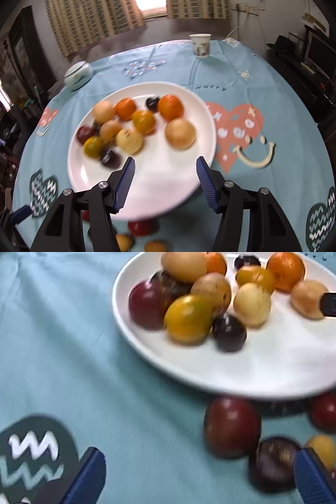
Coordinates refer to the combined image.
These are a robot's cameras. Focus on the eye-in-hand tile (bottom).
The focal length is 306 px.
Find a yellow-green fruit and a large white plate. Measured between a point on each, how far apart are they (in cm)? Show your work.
Yellow-green fruit: at (189, 317), depth ~ 24.9 cm
Large white plate: at (279, 365), depth ~ 26.4 cm
Difference in the image plane ~ 8.8 cm
Depth difference = 26.4 - 24.9 = 1.5 cm
Straight-line distance = sqrt(difference in the image plane**2 + depth difference**2) = sqrt(8.8**2 + 1.5**2) = 8.9 cm
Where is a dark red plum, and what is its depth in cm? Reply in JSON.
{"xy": [147, 303], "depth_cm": 25.5}
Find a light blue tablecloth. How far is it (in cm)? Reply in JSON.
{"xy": [10, 352], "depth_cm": 25.4}
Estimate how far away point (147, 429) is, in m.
0.216
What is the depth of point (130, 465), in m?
0.196
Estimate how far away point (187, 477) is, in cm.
19.4
